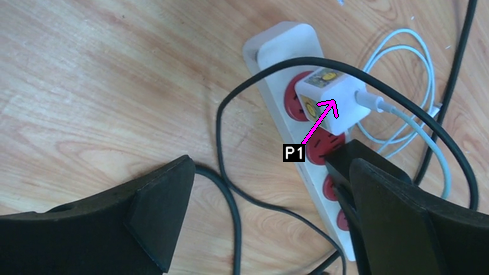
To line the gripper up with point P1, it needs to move 3.5 cm right.
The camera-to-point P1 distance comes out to 16.1 cm.
